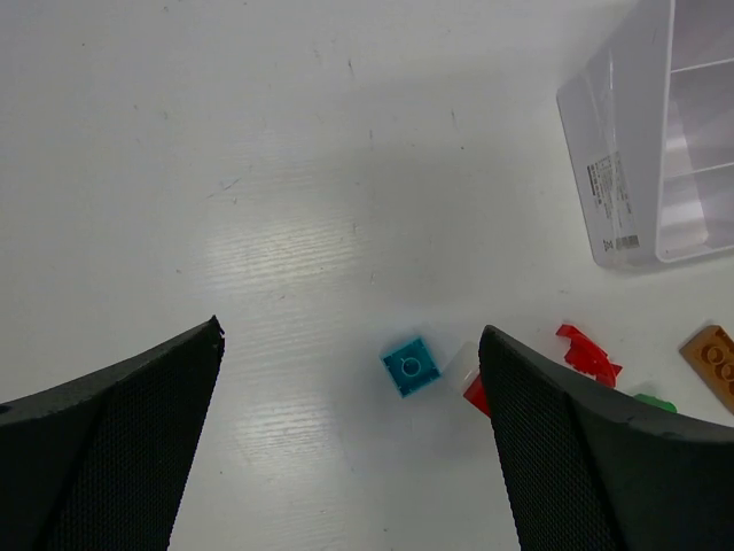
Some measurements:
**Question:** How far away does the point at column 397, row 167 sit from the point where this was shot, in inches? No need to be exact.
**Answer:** 13

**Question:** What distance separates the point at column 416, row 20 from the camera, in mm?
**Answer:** 339

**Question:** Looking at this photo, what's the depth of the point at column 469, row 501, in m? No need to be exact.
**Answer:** 0.33

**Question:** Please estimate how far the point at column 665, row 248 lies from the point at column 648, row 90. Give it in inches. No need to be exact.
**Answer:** 6

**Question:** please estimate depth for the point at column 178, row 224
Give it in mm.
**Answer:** 328

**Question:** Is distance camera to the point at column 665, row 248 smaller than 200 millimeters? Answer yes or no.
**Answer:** No

